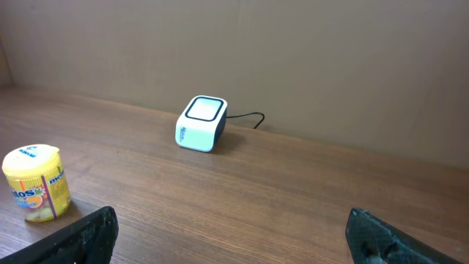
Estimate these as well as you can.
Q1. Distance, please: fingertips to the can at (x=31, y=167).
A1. about 31.2 cm

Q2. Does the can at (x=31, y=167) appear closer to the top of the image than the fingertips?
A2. yes

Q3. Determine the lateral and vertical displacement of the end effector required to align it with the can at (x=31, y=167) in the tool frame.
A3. 24.6 cm to the left / 8.9 cm down

